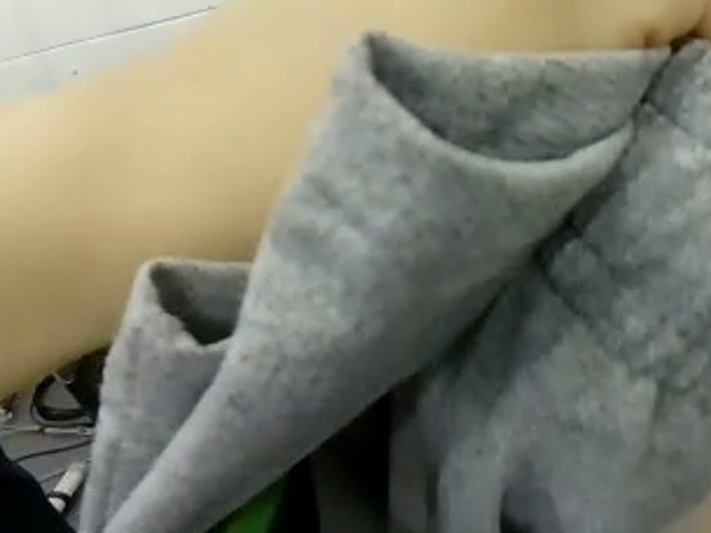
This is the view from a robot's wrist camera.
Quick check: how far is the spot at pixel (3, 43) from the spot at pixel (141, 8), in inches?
Straight line: 18.0 inches.
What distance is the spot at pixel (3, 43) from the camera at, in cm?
Estimated at 206.8 centimeters.
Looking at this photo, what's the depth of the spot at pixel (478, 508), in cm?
Approximately 13.3 centimeters.
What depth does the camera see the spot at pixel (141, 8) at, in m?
The spot at pixel (141, 8) sits about 1.912 meters away.
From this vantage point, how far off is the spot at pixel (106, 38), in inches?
The camera is 77.7 inches from the spot at pixel (106, 38).
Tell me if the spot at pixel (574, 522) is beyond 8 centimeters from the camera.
Yes.
